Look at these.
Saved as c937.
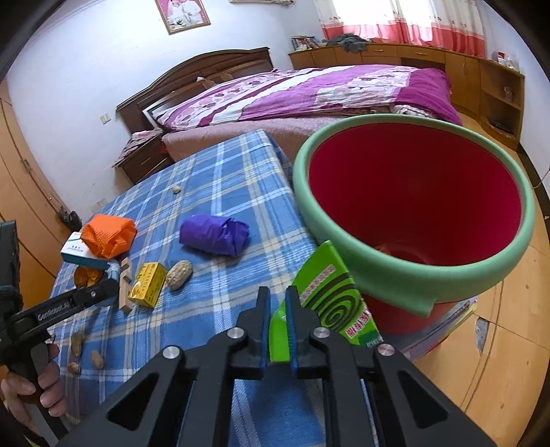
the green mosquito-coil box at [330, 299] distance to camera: 0.11 m.
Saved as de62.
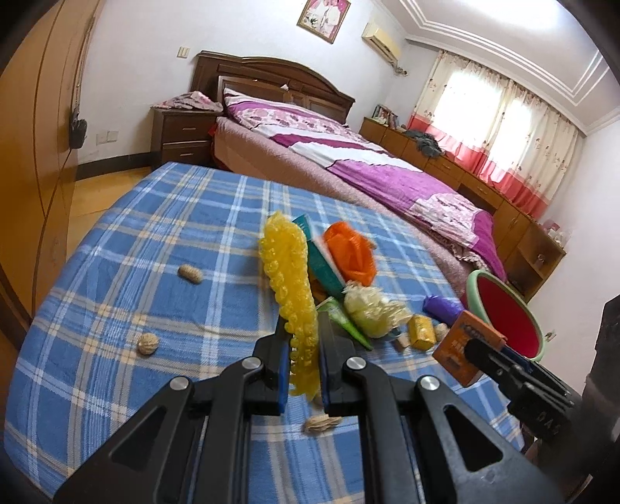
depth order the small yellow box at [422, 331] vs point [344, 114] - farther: Point [344, 114].
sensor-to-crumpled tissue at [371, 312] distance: 0.21 m.
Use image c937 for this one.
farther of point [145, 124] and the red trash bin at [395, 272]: Point [145, 124].
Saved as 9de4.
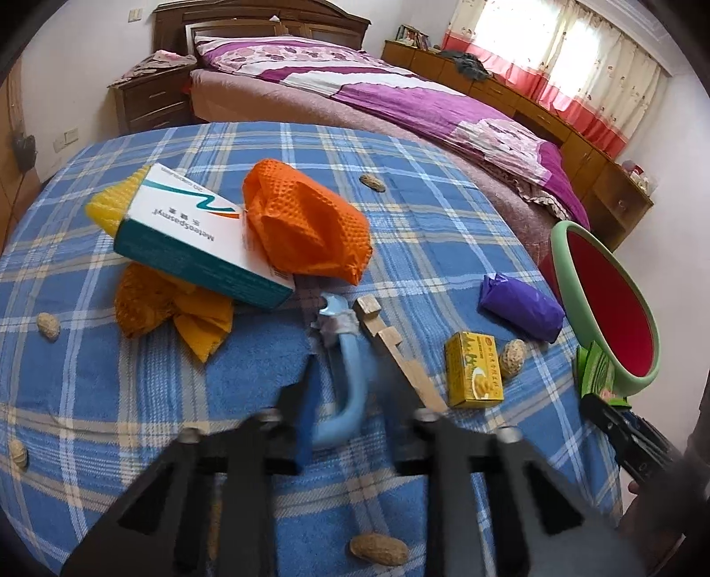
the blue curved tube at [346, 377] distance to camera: 0.12 m.
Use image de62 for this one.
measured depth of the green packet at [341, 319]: 0.20 m.
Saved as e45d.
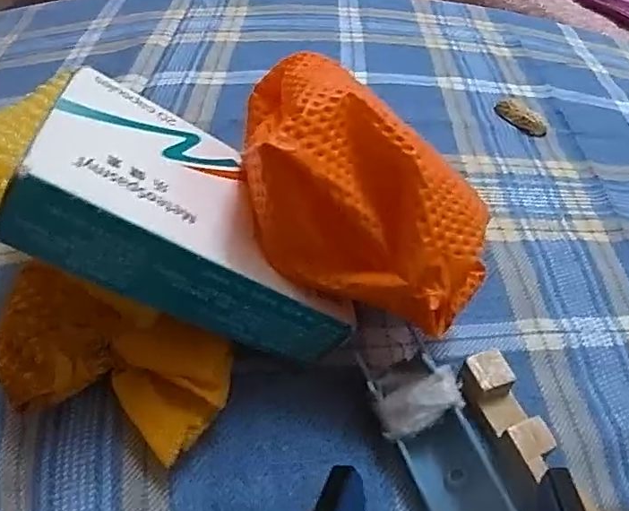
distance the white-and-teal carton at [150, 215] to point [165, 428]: 0.05 m.
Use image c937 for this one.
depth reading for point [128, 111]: 1.33 m.
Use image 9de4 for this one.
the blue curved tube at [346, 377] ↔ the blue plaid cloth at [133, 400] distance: 0.11 m.
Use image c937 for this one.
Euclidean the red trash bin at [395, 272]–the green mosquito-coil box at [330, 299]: 0.04 m.
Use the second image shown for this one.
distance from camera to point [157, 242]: 0.24 m.
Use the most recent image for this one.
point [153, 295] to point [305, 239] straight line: 0.04 m.
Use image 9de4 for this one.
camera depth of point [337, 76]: 0.88 m.
